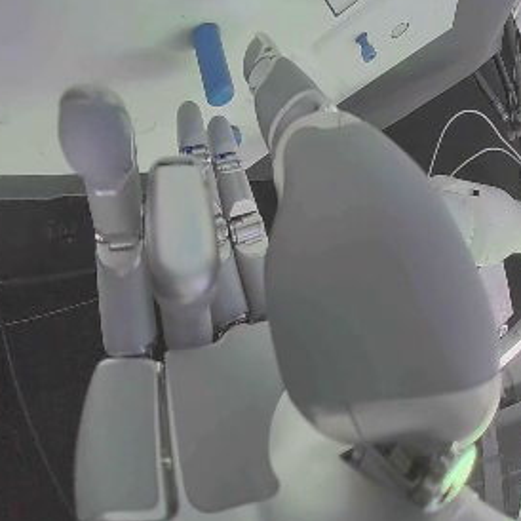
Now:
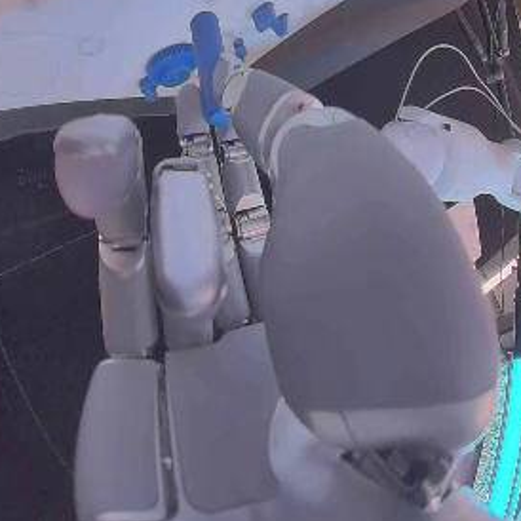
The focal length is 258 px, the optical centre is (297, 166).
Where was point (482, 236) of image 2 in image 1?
[512, 295]
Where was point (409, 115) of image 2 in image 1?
[438, 183]
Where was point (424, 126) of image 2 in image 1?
[453, 194]
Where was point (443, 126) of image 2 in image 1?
[472, 193]
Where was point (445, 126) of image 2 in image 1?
[474, 192]
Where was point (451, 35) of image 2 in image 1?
[472, 99]
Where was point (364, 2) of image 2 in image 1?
[392, 80]
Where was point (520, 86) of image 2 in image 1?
out of view
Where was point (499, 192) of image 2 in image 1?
out of view
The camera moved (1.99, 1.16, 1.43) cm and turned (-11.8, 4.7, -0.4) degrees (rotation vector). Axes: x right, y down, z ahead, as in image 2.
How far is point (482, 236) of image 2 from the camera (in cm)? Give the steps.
Match in image 1: (512, 295)
Lens distortion: too large to triangulate
Depth by eye ≈ 113.7 cm
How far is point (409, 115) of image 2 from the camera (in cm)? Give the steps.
Match in image 1: (438, 183)
Lens distortion: too large to triangulate
Depth by eye ≈ 35.7 cm
